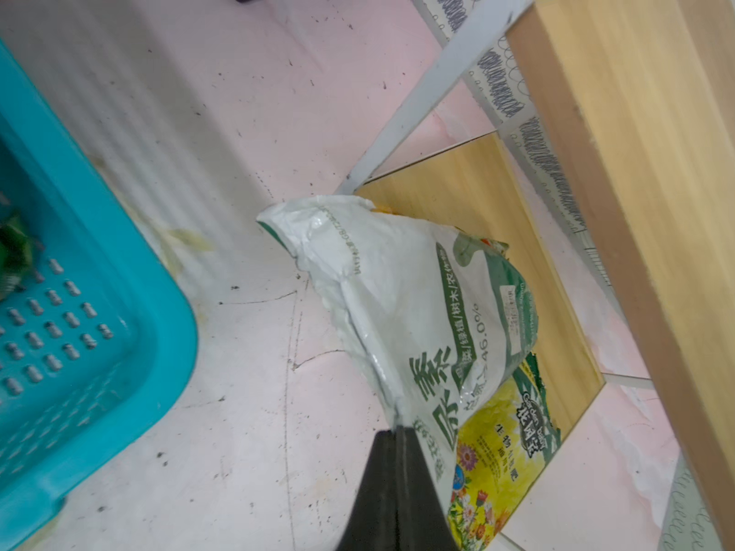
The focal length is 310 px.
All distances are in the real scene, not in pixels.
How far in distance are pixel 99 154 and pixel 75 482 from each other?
191 millimetres

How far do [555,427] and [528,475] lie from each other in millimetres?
71

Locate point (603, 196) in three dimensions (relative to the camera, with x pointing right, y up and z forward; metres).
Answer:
(0.071, 0.022, 0.086)

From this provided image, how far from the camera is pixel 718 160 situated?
0.391 ft

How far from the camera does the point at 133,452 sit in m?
0.205

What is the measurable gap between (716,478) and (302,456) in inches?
8.99

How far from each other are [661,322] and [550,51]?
8.2 centimetres

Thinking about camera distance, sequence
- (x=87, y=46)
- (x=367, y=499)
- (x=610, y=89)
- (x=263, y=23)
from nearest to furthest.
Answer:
(x=367, y=499) → (x=610, y=89) → (x=87, y=46) → (x=263, y=23)

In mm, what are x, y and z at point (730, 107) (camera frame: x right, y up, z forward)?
(177, 76, 134)

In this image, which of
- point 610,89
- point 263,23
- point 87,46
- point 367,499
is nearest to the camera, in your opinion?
point 367,499

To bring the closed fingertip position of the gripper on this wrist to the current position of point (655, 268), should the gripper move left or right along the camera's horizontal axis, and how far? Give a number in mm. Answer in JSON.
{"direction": "right", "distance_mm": 79}

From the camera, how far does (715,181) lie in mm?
115

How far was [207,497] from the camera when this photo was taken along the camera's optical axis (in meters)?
0.215

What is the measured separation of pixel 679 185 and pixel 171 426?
11.42 inches

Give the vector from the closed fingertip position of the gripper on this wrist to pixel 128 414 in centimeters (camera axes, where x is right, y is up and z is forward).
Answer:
(-9.5, 0.1, 2.6)

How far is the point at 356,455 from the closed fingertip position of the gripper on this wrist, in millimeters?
182

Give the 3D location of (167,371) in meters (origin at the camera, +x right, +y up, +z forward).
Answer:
(-0.077, -0.034, 0.127)

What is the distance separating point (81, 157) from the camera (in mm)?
126

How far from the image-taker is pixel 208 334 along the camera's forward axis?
0.227m

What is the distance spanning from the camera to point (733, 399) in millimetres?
95

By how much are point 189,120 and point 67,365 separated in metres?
0.169

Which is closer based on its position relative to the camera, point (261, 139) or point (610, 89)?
point (610, 89)

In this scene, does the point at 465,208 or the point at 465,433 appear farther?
the point at 465,208

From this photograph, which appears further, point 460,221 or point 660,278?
point 460,221

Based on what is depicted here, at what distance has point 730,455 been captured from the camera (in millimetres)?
89

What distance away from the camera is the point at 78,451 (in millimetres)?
116

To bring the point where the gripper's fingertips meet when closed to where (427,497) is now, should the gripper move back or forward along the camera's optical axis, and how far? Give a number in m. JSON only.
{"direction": "back", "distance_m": 0.029}
